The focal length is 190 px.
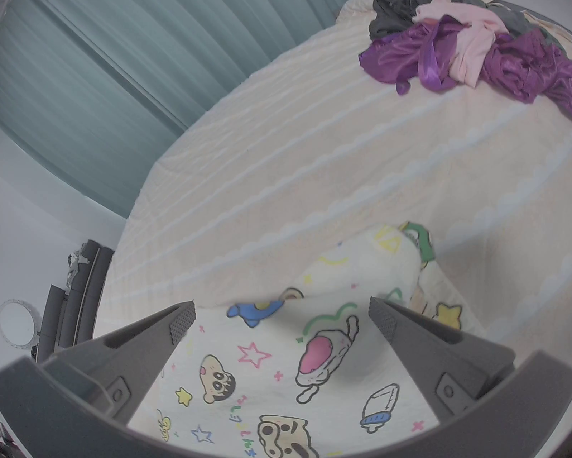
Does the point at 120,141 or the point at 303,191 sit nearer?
the point at 303,191

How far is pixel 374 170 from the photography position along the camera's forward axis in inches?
7.04

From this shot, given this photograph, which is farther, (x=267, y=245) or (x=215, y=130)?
(x=215, y=130)

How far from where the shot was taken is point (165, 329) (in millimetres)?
65

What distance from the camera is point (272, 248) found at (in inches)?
8.07

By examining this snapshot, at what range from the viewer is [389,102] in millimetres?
205

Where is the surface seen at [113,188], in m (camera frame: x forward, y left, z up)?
(1.463, 1.825, 0.390)

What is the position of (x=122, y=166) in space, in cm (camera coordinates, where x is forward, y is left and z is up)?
(129.9, 152.8, 55.7)

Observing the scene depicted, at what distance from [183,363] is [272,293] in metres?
0.120

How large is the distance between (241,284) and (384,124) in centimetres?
25.9

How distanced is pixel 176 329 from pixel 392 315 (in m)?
0.100

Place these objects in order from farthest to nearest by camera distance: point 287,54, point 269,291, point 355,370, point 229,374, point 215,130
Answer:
point 287,54 → point 215,130 → point 269,291 → point 229,374 → point 355,370

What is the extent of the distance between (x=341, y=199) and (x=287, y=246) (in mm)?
74

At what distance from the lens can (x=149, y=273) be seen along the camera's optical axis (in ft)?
1.177

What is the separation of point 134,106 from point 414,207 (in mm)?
1718

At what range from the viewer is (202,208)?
342 millimetres

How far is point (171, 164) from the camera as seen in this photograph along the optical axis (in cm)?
73.1

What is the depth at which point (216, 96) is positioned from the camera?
3.510 feet

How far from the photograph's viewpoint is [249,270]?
0.685 feet

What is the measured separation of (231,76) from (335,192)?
4.346 ft

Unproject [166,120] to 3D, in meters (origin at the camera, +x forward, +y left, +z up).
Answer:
(1.114, 0.922, 0.815)

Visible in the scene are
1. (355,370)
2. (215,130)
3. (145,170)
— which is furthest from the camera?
(145,170)

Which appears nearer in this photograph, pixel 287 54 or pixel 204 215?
pixel 204 215
